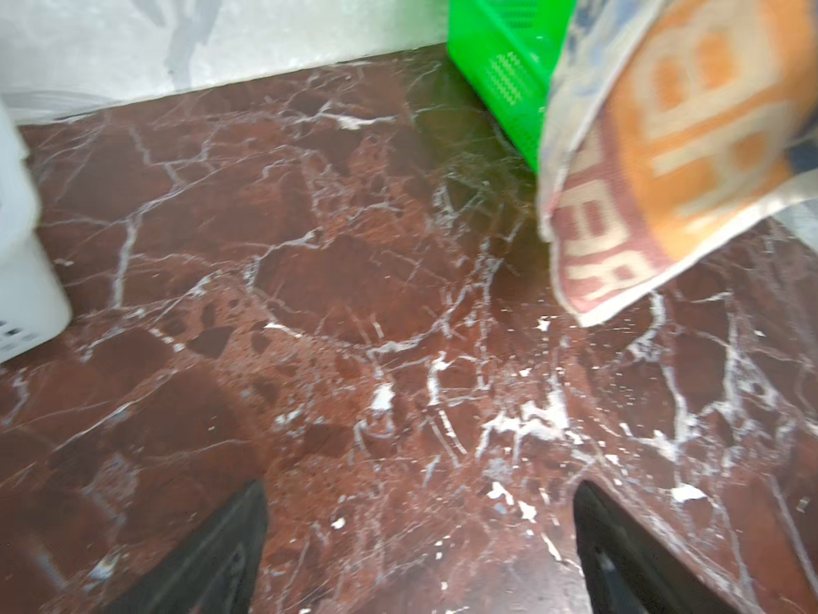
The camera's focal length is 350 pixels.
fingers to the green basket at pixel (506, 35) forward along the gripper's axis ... 35.4 centimeters.
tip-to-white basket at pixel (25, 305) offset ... 22.0 centimeters left, 0.1 centimeters up, 11.4 centimeters forward.
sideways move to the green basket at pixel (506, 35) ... 9.0 centimeters right.
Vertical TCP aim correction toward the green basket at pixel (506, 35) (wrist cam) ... Up.
